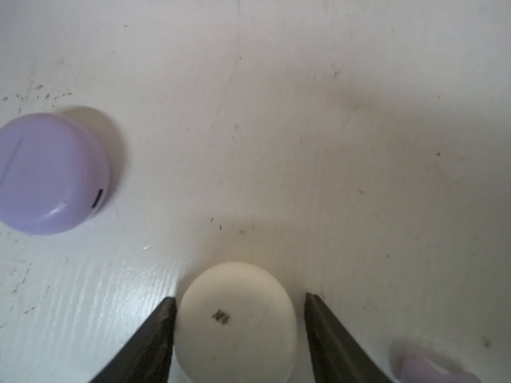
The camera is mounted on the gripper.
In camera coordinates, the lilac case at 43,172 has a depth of 8.6 cm.
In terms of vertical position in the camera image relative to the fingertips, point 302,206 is further up.
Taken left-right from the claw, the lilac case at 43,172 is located 7.9 cm to the left.
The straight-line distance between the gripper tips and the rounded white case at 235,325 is 1.6 cm.
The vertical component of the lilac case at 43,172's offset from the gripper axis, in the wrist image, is 5.4 cm up.
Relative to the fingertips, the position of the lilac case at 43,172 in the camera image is higher.
